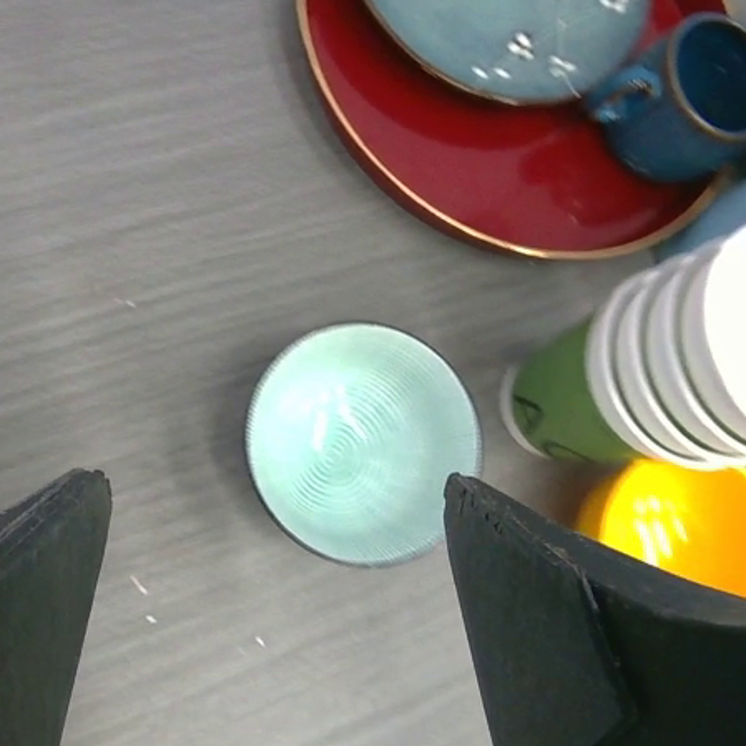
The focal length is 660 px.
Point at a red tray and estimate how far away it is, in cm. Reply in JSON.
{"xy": [525, 181], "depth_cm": 40.2}
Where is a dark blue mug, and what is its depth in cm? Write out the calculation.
Pixel: (680, 112)
Edges: (649, 50), (732, 158)
Span in the image = sqrt((732 - 649)**2 + (158 - 50)**2) = 136 px
Physical span ~ 7.9 cm
Distance from the camera = focal length * physical span / span in the image = 660 * 7.9 / 136 = 38.3 cm
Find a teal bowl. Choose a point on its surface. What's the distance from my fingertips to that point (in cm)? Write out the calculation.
Where the fingertips would meet: at (274, 482), depth ~ 14.9 cm
Teal bowl: at (363, 422), depth ~ 34.4 cm
Forward = object depth - fingertip depth = 34.4 - 14.9 = 19.5 cm
Right of the fingertips ~ 4.2 cm
Down from the fingertips ~ -0.7 cm
Distance = sqrt(forward**2 + right**2 + down**2) = sqrt(19.5**2 + 4.2**2 + (-0.7)**2) = 20.0 cm
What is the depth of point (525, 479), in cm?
37.3
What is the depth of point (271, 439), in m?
0.319
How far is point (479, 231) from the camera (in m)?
0.386
